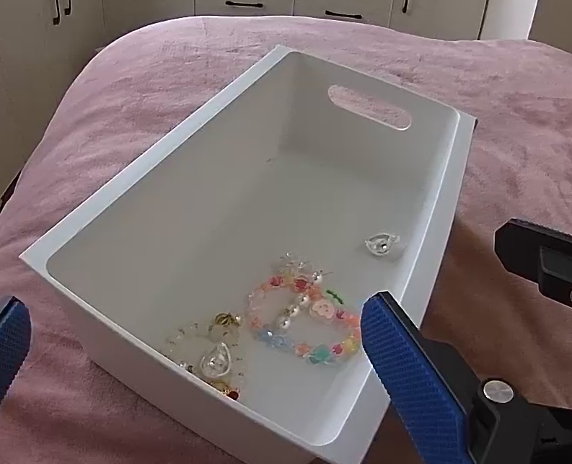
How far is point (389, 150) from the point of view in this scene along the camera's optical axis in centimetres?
39.0

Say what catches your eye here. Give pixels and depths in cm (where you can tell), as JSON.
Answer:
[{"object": "white bin", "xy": [439, 237], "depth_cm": 24.1}, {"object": "colourful bead bracelet", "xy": [298, 319]}]

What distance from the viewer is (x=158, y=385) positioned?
0.671 feet

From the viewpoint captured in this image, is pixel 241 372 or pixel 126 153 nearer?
pixel 241 372

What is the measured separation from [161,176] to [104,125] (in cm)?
21.1

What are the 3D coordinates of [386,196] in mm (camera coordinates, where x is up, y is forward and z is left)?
(31, 401, -93)

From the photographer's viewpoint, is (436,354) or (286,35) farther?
(286,35)

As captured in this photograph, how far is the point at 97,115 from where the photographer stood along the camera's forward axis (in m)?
0.433

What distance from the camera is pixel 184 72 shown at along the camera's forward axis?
0.486m

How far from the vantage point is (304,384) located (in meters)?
0.277

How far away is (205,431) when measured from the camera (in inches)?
8.88

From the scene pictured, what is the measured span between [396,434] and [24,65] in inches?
45.42

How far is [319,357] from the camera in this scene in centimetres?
29.0

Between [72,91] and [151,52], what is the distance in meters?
0.120

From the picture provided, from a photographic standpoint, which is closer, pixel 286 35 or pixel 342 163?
pixel 342 163

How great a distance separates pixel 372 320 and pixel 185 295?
214 mm

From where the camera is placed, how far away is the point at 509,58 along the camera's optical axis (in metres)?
0.595

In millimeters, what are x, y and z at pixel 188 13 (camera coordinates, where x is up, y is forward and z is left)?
(785, 1424, 328)
